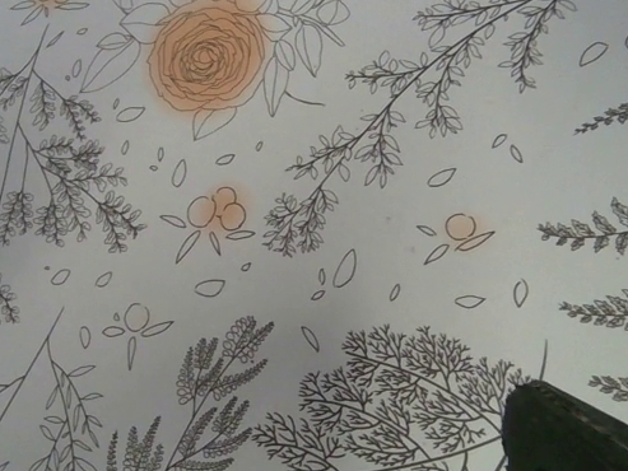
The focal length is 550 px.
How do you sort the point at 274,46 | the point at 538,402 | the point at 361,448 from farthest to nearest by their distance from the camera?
the point at 274,46
the point at 361,448
the point at 538,402

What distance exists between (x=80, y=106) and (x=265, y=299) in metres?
0.091

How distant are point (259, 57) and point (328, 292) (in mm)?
75

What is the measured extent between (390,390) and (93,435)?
0.085 meters

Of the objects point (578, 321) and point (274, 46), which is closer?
point (578, 321)

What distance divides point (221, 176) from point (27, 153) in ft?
0.230

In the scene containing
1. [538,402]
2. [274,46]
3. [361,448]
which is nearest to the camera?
[538,402]

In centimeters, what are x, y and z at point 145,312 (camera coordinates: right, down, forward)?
(-5.0, 2.3, 15.8)

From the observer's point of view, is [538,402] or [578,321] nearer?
[538,402]

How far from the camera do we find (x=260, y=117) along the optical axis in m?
0.165

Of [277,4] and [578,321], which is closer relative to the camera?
[578,321]

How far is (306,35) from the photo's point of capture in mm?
169

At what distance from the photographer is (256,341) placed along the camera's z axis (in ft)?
0.502

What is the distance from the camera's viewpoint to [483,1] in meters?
0.163

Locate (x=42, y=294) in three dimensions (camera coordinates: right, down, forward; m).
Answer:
(-0.085, 0.019, 0.163)

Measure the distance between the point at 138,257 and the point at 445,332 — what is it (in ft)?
0.292

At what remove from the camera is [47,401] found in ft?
0.514

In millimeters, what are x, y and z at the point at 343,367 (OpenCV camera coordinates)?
(7, 35, 149)

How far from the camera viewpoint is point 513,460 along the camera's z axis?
3.88 inches

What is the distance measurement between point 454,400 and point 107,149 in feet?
0.408

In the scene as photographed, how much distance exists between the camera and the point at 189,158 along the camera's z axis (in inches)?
6.52

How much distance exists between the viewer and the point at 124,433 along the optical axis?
6.00 inches

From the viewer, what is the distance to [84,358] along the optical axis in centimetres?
15.8
